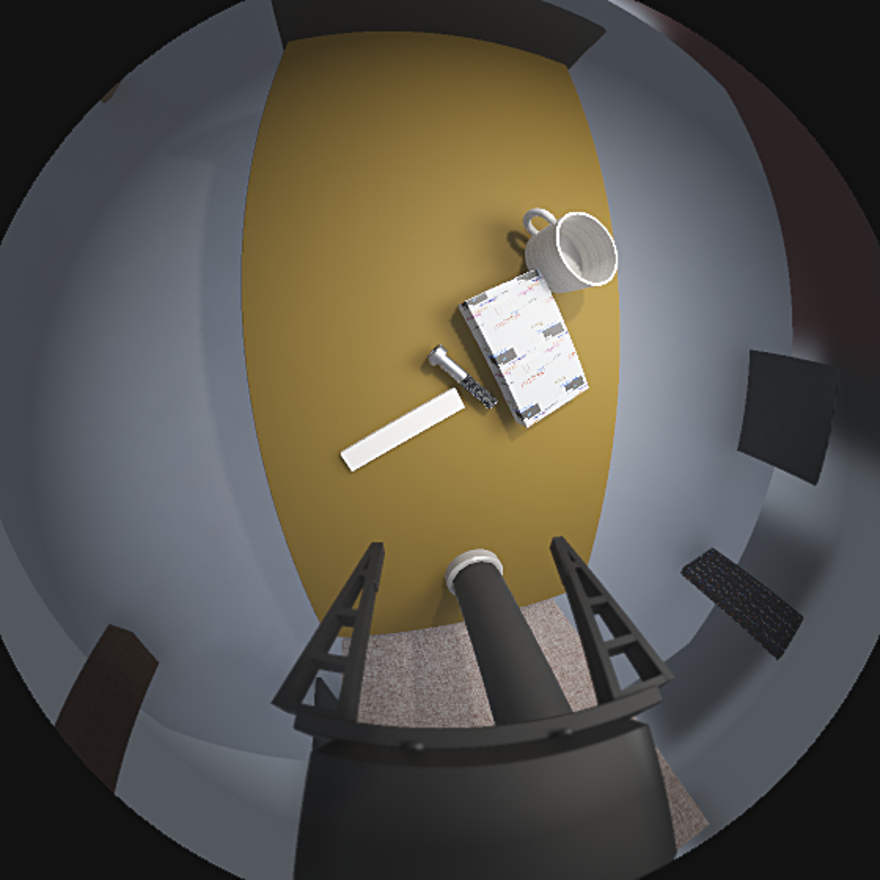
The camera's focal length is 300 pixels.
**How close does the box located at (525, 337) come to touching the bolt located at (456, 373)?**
around 0.5 inches

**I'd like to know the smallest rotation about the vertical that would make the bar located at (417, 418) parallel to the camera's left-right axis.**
around 28 deg

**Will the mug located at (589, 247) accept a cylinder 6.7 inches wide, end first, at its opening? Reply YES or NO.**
NO

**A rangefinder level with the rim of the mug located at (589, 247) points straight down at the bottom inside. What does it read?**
around 2.7 inches

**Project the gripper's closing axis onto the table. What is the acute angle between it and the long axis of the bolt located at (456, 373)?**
around 41 deg

